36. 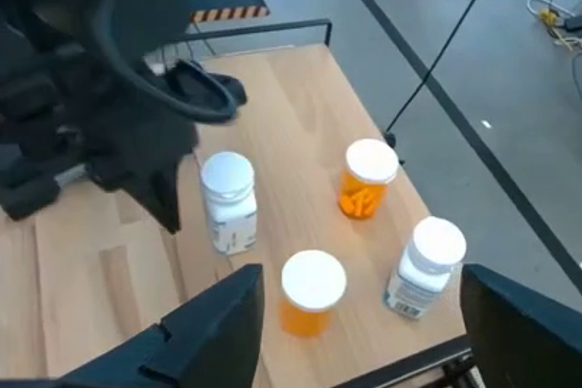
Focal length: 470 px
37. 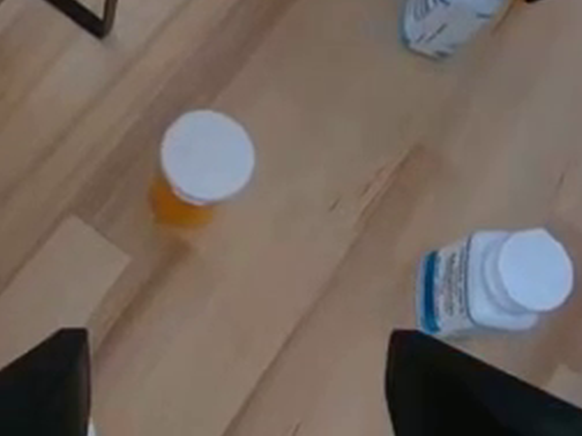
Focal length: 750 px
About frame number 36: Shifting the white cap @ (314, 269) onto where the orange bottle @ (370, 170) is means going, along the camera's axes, 46 millimetres right, 73 millimetres up and 61 millimetres forward.
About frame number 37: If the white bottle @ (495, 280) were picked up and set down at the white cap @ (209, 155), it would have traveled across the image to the left.
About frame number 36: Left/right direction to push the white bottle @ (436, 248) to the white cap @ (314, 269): left.
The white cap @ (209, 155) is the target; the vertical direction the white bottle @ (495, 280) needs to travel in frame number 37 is up.
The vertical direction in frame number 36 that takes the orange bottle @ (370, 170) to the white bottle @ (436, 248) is down.
